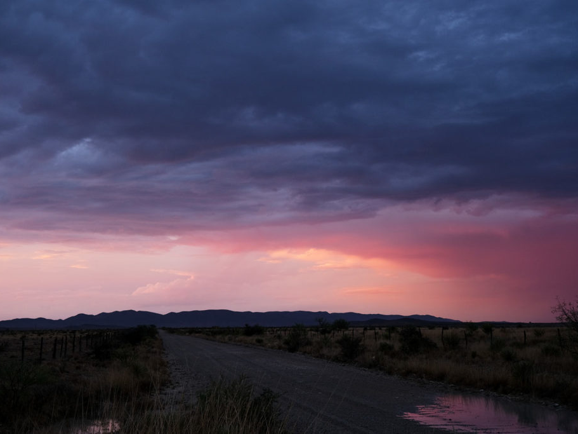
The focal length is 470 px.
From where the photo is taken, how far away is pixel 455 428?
458 inches

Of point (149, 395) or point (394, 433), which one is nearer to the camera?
point (394, 433)

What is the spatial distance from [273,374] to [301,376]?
57.0 inches

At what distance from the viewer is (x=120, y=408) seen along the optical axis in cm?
1155

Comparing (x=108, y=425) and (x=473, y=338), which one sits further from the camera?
(x=473, y=338)

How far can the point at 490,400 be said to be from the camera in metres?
16.2

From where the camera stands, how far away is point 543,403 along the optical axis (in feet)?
49.4

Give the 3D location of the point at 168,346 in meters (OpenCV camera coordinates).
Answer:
(-13.82, 14.88, 54.30)

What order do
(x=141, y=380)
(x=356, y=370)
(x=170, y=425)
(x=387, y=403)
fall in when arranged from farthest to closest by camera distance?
1. (x=356, y=370)
2. (x=141, y=380)
3. (x=387, y=403)
4. (x=170, y=425)

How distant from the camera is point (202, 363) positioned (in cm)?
2959

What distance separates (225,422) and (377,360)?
21.3 meters

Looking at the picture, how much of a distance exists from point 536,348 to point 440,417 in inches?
757

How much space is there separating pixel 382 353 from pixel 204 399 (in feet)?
83.6

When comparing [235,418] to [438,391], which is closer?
[235,418]

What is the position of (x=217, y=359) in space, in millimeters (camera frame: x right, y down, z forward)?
(-4893, 9810, 32624)

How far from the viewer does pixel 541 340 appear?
125 feet

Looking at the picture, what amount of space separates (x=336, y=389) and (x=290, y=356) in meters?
18.9

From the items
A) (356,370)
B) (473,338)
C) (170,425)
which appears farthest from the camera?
(473,338)

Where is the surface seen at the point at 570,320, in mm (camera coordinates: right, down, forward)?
(11945, 4404, 20178)

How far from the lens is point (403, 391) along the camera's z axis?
18140 mm

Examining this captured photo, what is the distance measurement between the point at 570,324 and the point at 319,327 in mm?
47107

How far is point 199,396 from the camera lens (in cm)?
999

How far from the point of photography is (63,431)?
34.6 ft
